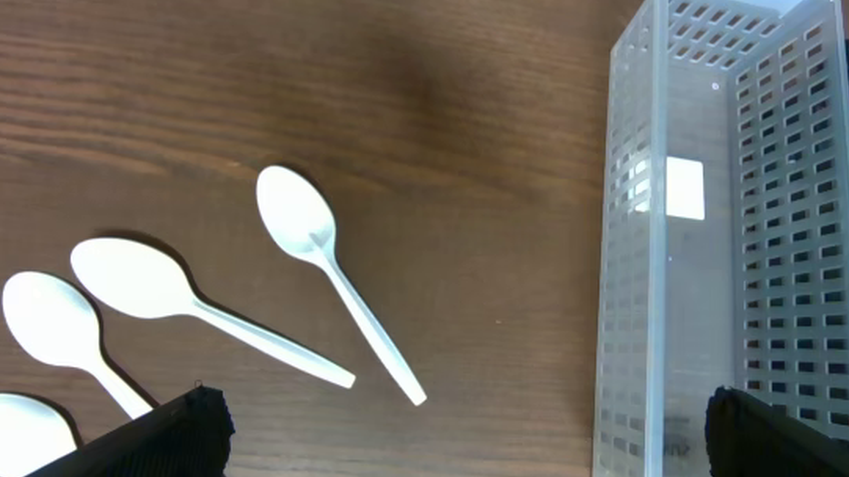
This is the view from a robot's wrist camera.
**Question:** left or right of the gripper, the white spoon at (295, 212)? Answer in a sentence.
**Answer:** Measured against the claw, the white spoon at (295, 212) lies left.

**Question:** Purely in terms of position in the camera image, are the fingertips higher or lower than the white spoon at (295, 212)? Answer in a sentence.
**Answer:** The fingertips are lower in the camera image.

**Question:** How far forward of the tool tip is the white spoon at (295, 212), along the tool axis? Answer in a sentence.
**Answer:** Looking down the gripper's axis, the fingertips are behind the white spoon at (295, 212) by 21.7 cm.

